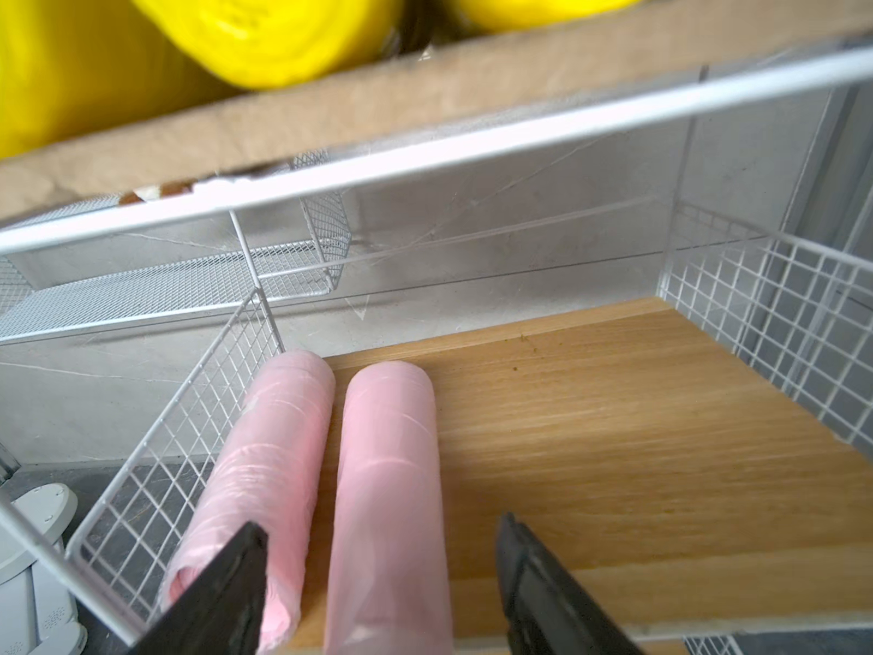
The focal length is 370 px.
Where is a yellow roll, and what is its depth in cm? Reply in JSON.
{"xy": [5, 76], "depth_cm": 5.4}
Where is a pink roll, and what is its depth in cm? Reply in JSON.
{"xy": [387, 576], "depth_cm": 11.0}
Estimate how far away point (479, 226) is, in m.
0.391
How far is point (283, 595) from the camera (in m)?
0.129
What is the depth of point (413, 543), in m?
0.119
